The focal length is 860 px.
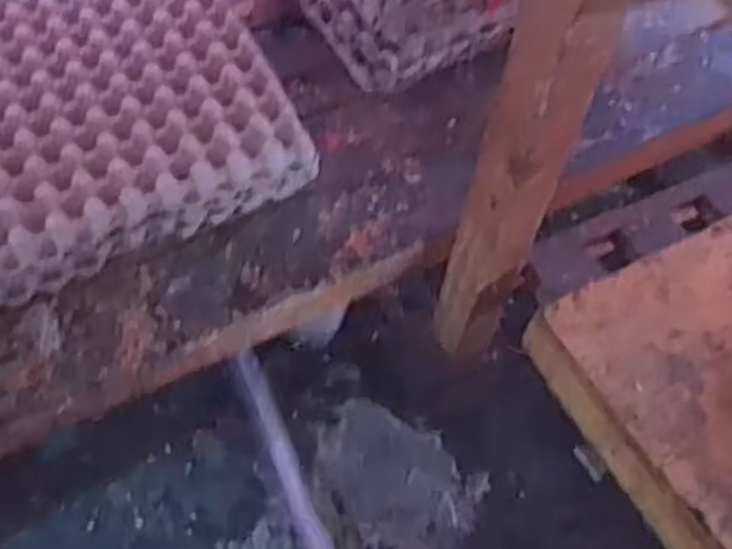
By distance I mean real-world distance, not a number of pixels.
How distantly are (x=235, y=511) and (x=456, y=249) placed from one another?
31.6 cm

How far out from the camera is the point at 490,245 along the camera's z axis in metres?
0.678

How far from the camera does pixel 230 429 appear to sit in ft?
2.731

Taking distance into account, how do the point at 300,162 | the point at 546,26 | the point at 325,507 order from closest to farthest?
the point at 546,26
the point at 300,162
the point at 325,507

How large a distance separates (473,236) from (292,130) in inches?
6.85

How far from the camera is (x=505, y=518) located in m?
0.814

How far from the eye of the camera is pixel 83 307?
687mm

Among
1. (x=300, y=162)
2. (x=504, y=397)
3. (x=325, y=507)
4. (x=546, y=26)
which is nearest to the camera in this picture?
(x=546, y=26)

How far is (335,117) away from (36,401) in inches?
14.72

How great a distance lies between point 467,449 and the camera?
2.777ft

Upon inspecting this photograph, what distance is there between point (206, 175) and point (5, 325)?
203 millimetres

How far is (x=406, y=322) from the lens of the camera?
91.8 centimetres

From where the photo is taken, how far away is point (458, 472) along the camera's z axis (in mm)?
833

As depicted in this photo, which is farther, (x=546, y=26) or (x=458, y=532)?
(x=458, y=532)

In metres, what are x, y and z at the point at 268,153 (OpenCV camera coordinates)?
(-0.082, -0.100, 0.703)

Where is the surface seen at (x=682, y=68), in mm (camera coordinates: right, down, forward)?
(306, -202, 877)

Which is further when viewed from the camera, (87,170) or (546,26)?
(87,170)

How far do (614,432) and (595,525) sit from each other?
0.632 ft

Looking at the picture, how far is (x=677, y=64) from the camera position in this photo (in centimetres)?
88.0

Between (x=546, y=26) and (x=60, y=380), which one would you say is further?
(x=60, y=380)

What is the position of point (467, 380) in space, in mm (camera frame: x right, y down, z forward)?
(99, 107, 884)

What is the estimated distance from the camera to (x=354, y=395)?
868mm

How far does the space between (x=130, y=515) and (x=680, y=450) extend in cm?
47.3
